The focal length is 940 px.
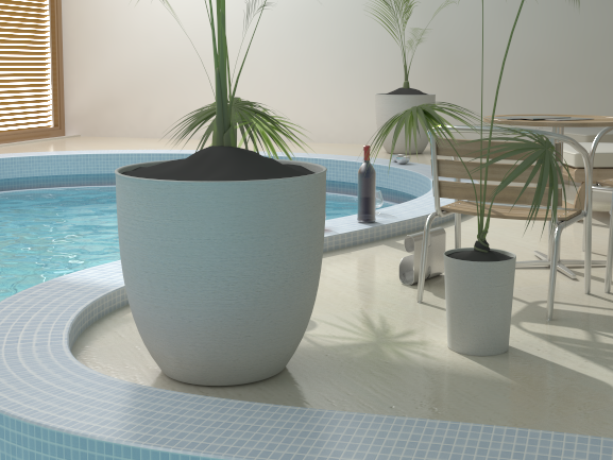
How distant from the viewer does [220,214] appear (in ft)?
8.76

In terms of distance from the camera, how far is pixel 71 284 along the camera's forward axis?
12.8ft

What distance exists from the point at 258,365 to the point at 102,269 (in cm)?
150

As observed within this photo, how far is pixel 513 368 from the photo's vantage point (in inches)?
120

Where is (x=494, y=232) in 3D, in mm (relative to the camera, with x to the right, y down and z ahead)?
(1097, 12, 5477)

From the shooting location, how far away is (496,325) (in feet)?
10.4

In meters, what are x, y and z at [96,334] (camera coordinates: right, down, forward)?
(-0.76, 0.37, 3.47)

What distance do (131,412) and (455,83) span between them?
897 centimetres

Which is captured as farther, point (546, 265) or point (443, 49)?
point (443, 49)

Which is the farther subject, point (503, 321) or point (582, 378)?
point (503, 321)

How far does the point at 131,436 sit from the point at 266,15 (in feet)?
31.8

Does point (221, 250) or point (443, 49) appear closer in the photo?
point (221, 250)

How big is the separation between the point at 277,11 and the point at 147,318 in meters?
9.08

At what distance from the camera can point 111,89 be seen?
12.3 meters

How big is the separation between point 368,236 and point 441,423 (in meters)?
2.81

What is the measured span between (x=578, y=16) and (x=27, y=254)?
6.88m

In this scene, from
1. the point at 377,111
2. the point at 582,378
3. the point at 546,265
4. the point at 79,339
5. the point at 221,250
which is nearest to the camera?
the point at 221,250

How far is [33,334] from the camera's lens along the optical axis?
3.19 metres

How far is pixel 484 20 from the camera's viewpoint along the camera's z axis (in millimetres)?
10665

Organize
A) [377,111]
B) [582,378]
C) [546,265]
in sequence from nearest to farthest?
[582,378] < [546,265] < [377,111]

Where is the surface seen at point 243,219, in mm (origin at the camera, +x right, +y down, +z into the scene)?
(-177, -31, 2685)

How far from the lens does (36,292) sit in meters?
3.75

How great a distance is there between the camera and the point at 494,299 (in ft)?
10.3
